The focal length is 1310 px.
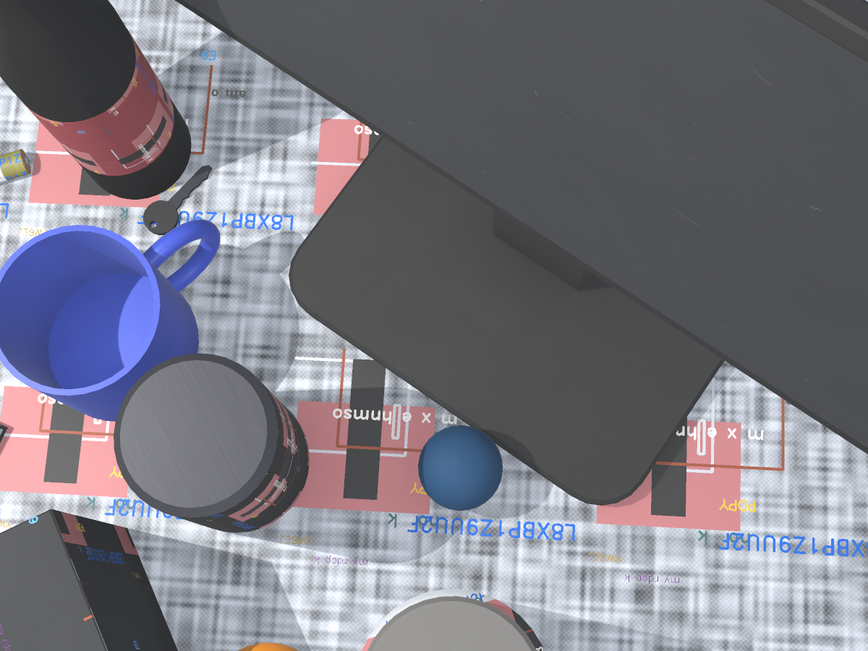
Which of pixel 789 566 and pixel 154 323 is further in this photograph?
pixel 789 566

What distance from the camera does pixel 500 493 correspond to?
0.68m

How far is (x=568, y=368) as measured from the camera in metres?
0.68

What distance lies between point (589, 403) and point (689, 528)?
8.2 centimetres

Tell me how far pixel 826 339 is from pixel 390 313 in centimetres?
26.7

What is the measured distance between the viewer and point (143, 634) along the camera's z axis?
2.025 ft

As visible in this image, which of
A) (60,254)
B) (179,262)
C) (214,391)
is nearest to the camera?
(214,391)

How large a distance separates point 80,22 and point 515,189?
20.2cm

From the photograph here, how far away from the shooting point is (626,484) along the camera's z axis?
66.5cm

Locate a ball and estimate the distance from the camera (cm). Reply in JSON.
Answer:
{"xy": [460, 467], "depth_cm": 63.8}

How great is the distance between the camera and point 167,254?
2.100 ft

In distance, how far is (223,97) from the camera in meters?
0.73

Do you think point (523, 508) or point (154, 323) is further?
point (523, 508)

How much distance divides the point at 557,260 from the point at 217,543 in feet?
0.75

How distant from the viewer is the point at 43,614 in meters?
0.55

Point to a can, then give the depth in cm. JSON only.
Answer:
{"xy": [210, 444], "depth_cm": 57.8}

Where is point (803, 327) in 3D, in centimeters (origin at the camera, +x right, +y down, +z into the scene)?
(13.8, 0.1, 48.8)

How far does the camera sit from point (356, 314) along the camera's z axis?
27.23 inches

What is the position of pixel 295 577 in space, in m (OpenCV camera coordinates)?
(-0.071, 0.130, 0.673)
